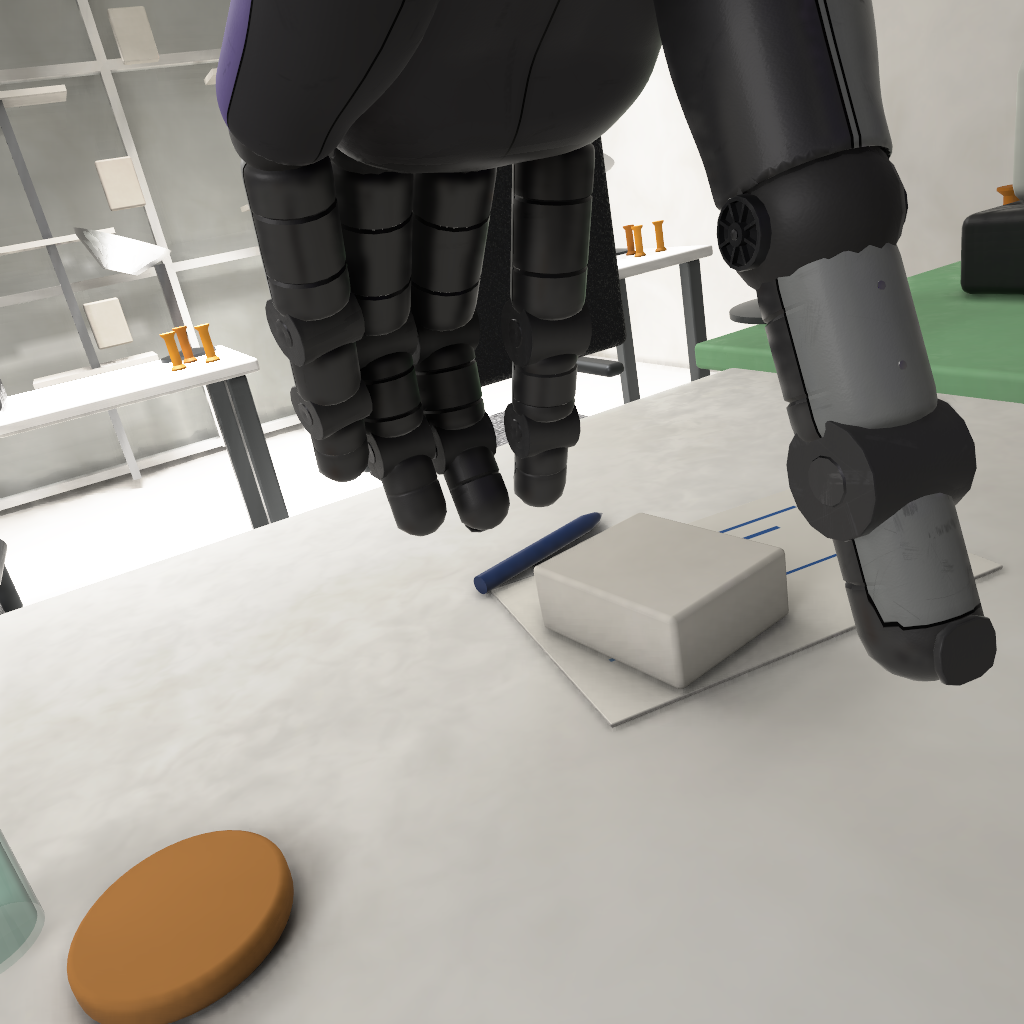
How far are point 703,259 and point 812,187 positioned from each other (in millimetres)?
4078

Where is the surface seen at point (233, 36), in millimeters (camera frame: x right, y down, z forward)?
(-67, -115, 195)

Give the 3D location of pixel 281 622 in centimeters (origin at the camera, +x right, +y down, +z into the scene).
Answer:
(-19.2, 9.2, 67.2)

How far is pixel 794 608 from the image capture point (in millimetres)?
542

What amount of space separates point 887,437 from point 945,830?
262 millimetres

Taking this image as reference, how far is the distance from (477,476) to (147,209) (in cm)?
444.0

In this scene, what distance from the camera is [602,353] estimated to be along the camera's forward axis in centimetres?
502.1

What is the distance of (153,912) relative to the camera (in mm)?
375

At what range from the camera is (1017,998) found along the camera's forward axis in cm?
28.5

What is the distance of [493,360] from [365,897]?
1.208m

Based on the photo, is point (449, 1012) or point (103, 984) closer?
point (449, 1012)

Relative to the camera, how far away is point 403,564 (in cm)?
73.7

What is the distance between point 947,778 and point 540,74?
356mm

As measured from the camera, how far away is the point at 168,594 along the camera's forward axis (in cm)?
77.3

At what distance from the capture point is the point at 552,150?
26.0 cm

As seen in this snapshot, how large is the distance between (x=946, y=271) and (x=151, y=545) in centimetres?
290.3

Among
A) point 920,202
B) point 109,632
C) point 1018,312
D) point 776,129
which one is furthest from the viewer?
point 920,202

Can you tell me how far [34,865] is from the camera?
44.6cm

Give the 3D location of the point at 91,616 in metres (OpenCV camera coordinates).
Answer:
(-0.395, 0.098, 0.758)

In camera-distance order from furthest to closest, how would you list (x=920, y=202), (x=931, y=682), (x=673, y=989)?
(x=920, y=202) > (x=931, y=682) > (x=673, y=989)

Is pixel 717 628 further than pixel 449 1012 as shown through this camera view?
Yes

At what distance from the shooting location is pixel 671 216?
160.43 inches

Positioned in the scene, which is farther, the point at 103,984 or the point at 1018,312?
the point at 1018,312
